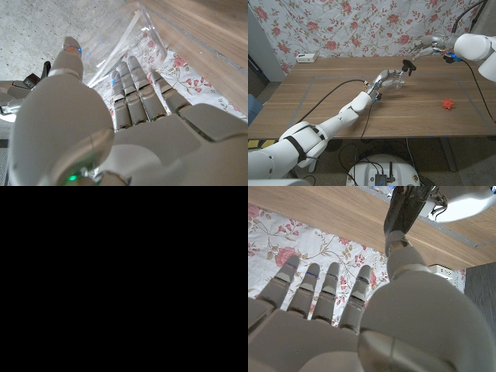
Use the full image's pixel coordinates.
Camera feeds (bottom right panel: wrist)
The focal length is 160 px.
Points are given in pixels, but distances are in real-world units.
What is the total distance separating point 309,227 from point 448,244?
0.567 m

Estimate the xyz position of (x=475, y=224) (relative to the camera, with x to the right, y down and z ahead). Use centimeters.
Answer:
(32.1, -16.1, 60.3)

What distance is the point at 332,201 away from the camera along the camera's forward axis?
473 mm

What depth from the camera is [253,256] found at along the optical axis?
45.5 cm

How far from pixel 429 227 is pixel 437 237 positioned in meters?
0.083

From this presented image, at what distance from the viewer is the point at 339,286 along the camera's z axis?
644mm

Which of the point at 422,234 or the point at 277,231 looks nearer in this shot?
the point at 277,231

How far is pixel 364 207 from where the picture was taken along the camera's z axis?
50.9 centimetres

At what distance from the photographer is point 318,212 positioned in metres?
0.518

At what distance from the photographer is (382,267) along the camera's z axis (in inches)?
31.52

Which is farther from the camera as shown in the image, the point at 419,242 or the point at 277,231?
the point at 419,242

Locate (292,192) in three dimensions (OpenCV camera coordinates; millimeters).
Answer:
(-235, -238, 431)

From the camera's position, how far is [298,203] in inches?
18.68

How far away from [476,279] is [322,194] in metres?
2.052

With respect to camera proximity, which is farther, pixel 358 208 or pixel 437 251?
pixel 437 251

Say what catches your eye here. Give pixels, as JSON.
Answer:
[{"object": "dark pump", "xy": [410, 198]}]

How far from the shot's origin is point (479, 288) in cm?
201.0

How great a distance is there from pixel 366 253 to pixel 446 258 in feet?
1.252
